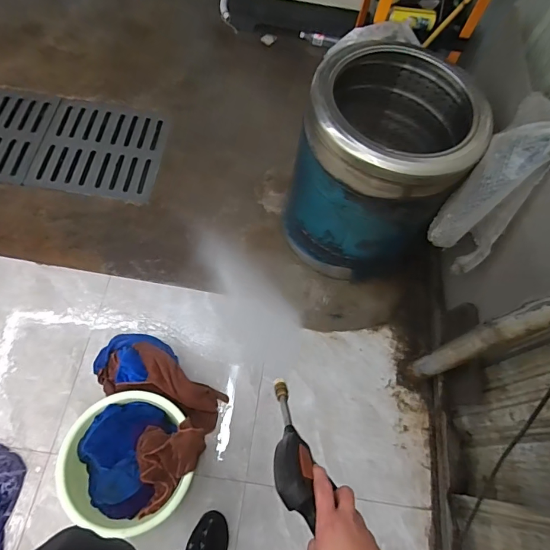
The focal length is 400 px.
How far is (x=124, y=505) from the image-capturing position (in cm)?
108.2

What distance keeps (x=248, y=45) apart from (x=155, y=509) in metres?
2.06

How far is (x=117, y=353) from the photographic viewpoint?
1.28m

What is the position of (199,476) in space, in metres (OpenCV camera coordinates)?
(-0.231, 0.615, 1.231)

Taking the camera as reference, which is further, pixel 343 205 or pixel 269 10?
pixel 269 10

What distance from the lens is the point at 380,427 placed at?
4.377 ft

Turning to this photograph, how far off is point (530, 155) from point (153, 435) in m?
1.17

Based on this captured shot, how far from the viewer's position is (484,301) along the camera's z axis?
1.20 metres

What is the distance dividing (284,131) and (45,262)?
1095mm

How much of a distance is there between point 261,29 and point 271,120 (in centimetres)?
65.2

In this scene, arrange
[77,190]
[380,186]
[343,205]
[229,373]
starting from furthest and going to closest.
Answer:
1. [77,190]
2. [229,373]
3. [343,205]
4. [380,186]

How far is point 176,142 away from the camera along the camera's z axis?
1.76 meters

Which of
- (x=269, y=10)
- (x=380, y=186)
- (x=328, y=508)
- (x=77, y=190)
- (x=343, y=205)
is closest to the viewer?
(x=328, y=508)

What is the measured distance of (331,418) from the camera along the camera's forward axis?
4.424 ft

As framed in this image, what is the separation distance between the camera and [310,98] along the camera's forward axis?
104.1 centimetres

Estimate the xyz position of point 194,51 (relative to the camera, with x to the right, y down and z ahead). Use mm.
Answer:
(-404, -1124, 2027)

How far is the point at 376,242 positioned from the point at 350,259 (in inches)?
3.80

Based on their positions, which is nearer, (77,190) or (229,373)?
(229,373)

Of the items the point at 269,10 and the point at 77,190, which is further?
the point at 269,10

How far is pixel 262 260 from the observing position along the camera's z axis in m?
1.50

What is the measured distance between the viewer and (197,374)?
4.512ft

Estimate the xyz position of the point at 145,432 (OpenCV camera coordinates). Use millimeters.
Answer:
(-364, 442, 1129)

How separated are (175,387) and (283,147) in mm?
1080
